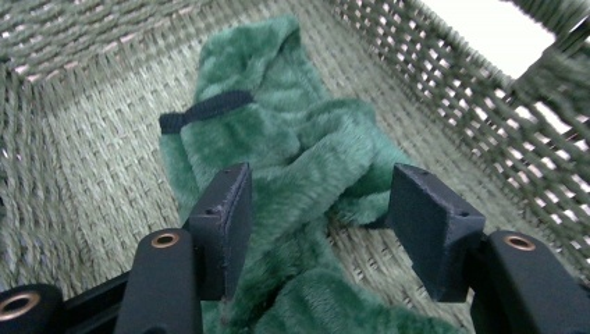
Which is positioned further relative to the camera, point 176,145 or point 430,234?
point 176,145

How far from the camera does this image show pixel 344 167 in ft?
0.487

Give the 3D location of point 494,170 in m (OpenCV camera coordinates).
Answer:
(0.128, 0.002, 0.192)

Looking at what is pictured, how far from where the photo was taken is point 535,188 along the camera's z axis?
17.1 cm

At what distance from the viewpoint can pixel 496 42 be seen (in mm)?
236

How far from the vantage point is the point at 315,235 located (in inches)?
5.90

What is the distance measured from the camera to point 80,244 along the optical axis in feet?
0.659

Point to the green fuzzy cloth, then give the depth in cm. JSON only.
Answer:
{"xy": [292, 167], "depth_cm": 15.0}

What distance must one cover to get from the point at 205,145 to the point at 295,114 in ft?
0.191

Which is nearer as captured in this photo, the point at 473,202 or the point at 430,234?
the point at 430,234

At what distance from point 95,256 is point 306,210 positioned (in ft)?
0.511

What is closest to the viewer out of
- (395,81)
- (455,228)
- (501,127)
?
(455,228)

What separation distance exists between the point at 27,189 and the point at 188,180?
105 millimetres

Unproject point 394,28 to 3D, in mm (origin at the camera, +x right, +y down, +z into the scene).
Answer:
(66, -93, 201)

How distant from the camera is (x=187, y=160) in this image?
17.2cm

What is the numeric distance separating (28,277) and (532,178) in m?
0.272

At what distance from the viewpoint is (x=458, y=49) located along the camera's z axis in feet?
0.529

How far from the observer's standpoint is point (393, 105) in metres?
0.221
